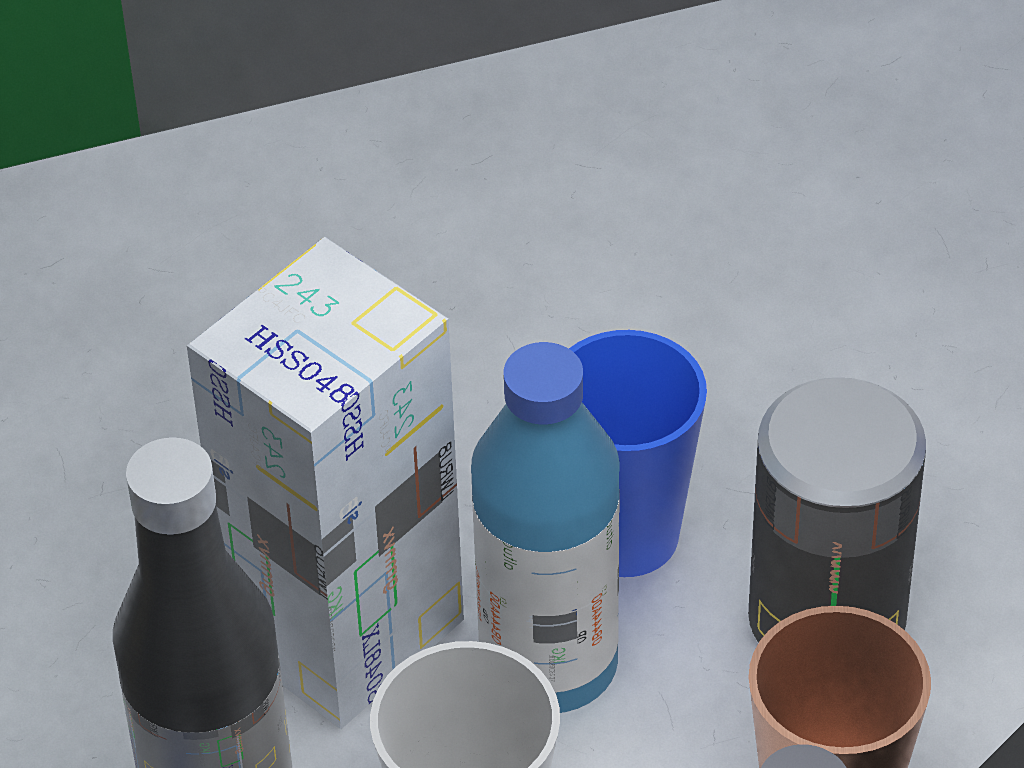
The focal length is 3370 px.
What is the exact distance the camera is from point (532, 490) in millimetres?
1285

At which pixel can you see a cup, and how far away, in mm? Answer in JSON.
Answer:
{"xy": [642, 409], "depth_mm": 1420}

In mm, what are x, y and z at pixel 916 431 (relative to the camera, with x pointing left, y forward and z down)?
(-159, 1322, 19)

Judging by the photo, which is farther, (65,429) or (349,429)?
(65,429)

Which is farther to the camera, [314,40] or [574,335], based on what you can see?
[314,40]

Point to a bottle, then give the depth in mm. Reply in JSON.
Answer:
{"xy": [194, 628], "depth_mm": 1212}

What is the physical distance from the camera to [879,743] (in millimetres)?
1250

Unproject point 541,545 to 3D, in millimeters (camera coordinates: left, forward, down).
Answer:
(-11, 1301, 62)

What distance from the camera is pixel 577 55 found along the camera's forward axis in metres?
1.64

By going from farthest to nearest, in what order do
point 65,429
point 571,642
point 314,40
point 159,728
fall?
point 314,40 → point 65,429 → point 571,642 → point 159,728

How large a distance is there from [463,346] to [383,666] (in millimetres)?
193

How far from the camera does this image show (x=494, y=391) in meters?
1.50

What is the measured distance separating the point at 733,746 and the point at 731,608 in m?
0.07

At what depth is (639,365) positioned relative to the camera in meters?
1.40

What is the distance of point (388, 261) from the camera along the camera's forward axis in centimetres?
155.4

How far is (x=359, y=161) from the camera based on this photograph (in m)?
1.60

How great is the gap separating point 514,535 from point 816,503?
0.12m

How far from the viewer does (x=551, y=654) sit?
135.4 centimetres

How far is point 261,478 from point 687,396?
0.20m
